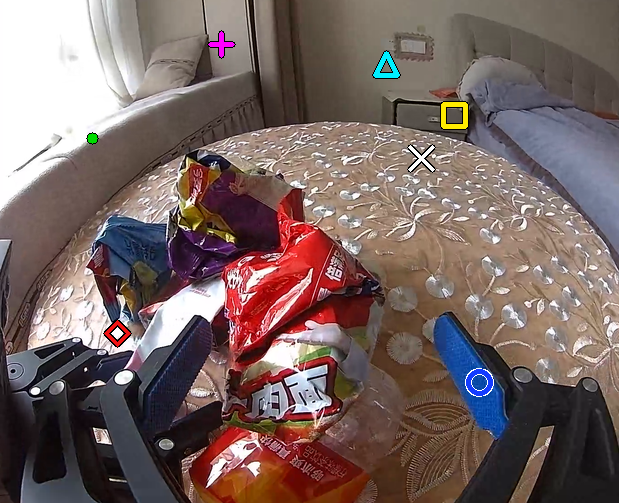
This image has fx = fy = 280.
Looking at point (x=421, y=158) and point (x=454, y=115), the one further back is point (x=454, y=115).
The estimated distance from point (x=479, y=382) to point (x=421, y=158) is forty centimetres.
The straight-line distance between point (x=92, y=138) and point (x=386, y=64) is one hundred seventy-two centimetres.
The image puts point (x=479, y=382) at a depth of seven centimetres.
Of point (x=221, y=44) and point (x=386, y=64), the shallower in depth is point (x=221, y=44).
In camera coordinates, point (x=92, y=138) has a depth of thirty-eight centimetres.
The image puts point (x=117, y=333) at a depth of nineteen centimetres.
